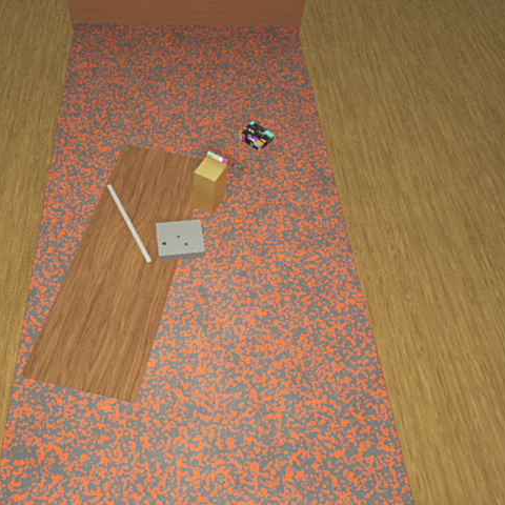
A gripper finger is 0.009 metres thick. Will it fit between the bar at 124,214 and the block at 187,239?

Yes

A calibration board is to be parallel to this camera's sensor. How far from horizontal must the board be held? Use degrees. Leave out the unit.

34

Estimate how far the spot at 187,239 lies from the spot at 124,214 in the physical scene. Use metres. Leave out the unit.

0.176

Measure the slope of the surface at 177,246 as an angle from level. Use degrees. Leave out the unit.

0

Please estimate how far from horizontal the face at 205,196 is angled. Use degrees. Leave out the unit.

90

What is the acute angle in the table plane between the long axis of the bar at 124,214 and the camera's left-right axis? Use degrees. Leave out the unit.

60

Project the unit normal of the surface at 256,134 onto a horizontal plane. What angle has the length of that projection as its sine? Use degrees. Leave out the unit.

0

